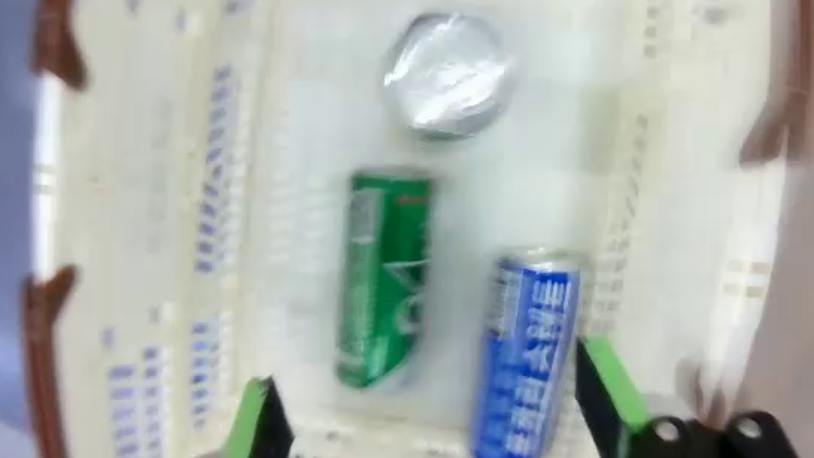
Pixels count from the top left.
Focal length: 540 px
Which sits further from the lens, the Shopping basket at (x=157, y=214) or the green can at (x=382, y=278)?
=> The green can.
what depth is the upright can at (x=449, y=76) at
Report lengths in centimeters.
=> 20.4 cm.
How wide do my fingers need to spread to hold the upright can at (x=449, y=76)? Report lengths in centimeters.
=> 5.1 cm.
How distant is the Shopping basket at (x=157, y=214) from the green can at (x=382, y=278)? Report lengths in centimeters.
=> 12.7 cm.
